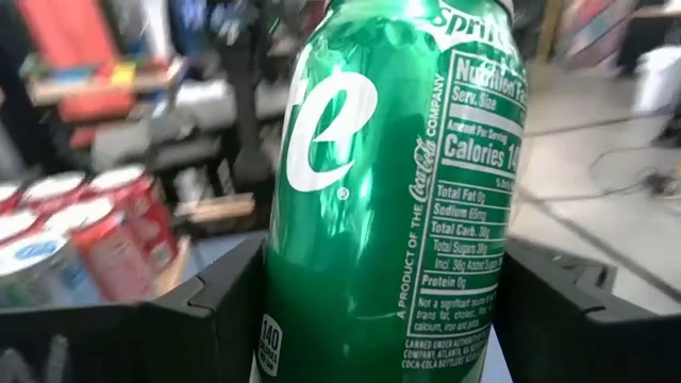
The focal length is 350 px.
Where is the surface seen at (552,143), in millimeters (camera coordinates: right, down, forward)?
(2004, -487, 3275)

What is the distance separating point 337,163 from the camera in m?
0.07

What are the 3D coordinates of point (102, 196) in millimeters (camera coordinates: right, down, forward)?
(-261, 3, 369)

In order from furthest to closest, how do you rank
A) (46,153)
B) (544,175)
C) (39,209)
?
(544,175), (46,153), (39,209)

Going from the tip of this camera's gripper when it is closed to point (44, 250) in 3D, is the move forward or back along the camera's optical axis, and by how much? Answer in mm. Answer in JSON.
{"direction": "forward", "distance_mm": 140}

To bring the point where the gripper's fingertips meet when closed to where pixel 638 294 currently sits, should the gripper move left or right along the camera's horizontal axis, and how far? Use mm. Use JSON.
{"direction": "right", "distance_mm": 1377}

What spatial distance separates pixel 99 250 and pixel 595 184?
3.04 m

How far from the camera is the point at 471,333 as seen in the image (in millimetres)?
78

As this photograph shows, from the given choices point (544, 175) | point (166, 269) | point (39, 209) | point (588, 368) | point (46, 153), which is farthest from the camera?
point (544, 175)

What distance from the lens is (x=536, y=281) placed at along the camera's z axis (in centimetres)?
7.5

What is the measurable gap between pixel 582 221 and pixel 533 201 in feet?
1.09

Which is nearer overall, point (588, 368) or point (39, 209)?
point (588, 368)

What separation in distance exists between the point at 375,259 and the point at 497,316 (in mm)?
41

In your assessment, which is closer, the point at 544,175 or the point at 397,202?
the point at 397,202

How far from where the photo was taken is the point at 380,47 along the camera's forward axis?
71 mm

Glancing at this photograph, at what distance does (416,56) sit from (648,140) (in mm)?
4165

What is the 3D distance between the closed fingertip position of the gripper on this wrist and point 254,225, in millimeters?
671

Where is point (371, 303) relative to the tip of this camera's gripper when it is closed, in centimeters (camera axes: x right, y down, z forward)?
(-0.5, 0.4, -3.7)

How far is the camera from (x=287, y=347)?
0.256ft

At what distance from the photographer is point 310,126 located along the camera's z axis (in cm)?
7.7

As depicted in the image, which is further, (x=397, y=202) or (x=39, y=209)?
(x=39, y=209)

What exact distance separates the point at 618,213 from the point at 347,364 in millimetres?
2746

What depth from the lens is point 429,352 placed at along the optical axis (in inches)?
2.92

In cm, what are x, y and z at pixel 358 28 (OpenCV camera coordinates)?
(0.3, -3.5, 7.3)

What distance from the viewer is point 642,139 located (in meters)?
3.17

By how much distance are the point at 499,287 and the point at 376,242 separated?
0.04m

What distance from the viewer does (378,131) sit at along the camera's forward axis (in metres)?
0.07
